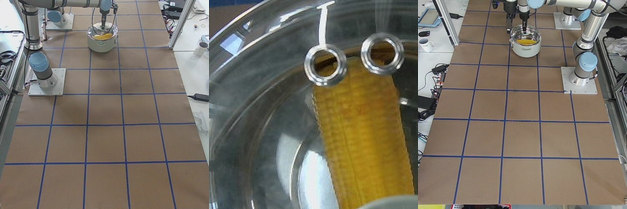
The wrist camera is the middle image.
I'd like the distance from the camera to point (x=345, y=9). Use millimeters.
179 mm.
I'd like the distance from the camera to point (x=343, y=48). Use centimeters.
18.7 cm.
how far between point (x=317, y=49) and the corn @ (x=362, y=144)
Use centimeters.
6.4 cm.
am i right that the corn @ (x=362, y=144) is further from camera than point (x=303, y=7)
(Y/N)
Y.
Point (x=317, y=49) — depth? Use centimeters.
18.2 cm.
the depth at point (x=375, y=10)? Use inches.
7.0 in.
